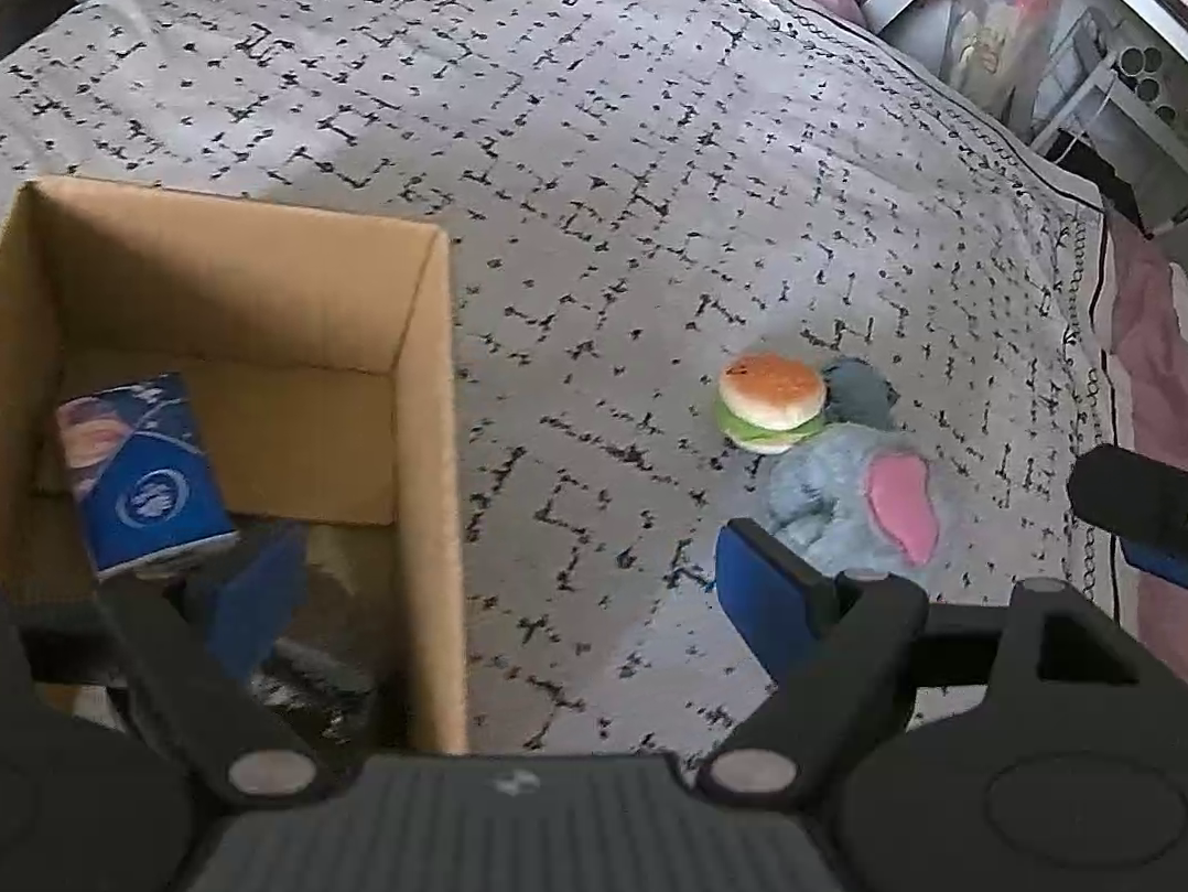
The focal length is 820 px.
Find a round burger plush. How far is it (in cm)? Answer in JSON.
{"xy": [770, 399], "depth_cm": 34.5}
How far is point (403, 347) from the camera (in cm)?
32.0
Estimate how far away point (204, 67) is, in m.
0.425
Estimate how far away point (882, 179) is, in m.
0.553
